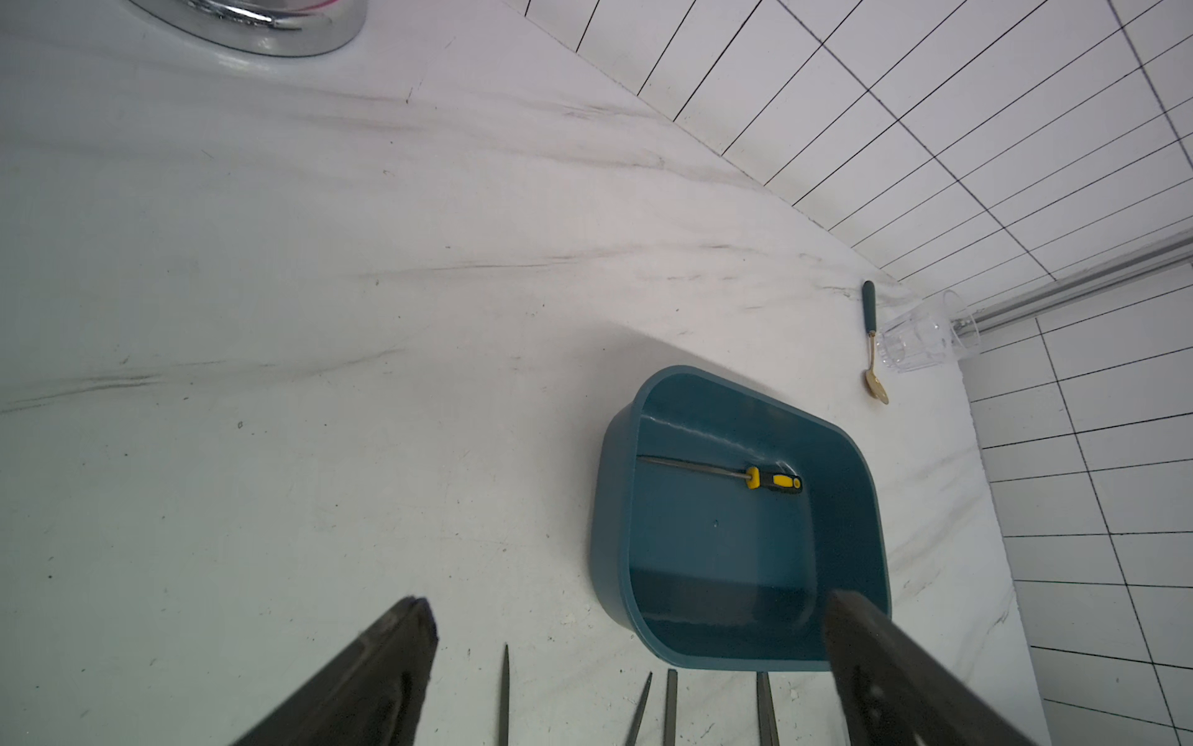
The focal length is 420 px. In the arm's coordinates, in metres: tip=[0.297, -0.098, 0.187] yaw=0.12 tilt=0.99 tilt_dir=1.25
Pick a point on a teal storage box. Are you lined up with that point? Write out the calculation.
Teal storage box: pixel (718, 563)
Going straight down, the gripper lands at: (444, 581)
Error right in the image ≈ 0.201 m
Error up in the image ≈ 0.007 m
Image right, in the arm's axes = (cos(yaw), sin(yaw)) = (cos(0.12), sin(0.12)) = (0.993, 0.120)
Image up, in the arm's axes = (-sin(yaw), cos(yaw)) = (-0.120, 0.993)
Move = error right · image right + error up · image up = 0.201 · (0.993, 0.120) + 0.007 · (-0.120, 0.993) = (0.199, 0.031) m
Target = tip + move = (0.297, -0.098) + (0.199, 0.031) = (0.496, -0.067) m
Distance to move = √(0.199² + 0.031²) = 0.201 m
Lined up (within 0.02 m)? 0.201 ≥ 0.02, so no
